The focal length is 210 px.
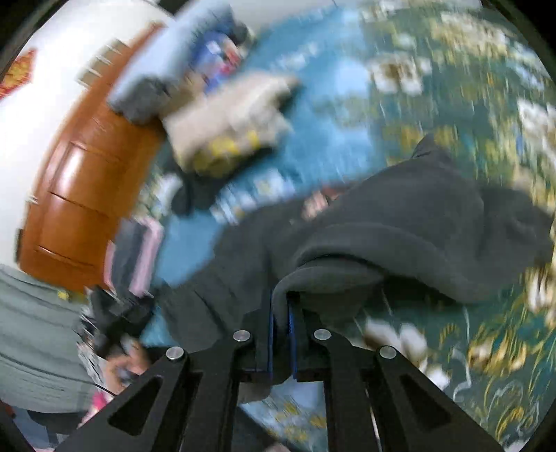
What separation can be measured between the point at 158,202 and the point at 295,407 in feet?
2.620

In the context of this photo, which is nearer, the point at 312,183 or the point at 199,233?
the point at 312,183

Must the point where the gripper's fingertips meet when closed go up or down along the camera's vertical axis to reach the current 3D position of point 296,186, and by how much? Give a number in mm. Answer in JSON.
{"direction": "up", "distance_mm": 128}

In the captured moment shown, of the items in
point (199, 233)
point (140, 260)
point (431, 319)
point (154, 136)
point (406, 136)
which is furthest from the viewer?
point (154, 136)

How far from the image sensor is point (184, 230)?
1.836 feet

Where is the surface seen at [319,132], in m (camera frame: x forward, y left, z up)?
(0.374, -0.082, 0.206)

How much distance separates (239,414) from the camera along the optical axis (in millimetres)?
277

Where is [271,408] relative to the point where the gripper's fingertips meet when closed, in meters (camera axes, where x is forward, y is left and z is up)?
(0.129, 0.011, -0.232)

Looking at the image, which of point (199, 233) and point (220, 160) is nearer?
point (220, 160)

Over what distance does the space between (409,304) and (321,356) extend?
188mm

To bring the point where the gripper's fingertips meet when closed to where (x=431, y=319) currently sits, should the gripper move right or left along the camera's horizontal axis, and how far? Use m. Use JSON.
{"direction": "right", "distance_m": 0.174}

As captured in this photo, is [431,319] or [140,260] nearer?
[431,319]

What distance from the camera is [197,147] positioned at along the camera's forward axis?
379 millimetres

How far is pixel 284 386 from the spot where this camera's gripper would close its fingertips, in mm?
230

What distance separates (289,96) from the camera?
46.2 cm

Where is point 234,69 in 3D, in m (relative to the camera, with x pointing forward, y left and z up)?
(0.806, 0.216, 0.845)

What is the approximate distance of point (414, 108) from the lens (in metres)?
0.263

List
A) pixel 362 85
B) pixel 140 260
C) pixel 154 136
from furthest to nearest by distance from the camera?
pixel 154 136 → pixel 140 260 → pixel 362 85

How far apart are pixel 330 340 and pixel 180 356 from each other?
5.6cm

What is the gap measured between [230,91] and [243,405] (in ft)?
2.241

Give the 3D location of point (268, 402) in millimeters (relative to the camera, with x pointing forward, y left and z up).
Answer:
(264, 14, -261)

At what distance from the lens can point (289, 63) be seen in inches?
20.66

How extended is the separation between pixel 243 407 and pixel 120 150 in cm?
118.0

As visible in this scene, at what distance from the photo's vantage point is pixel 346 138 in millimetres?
333

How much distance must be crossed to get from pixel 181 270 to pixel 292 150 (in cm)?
39.6

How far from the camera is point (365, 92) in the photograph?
332 mm

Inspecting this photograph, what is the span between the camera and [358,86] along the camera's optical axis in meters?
0.346
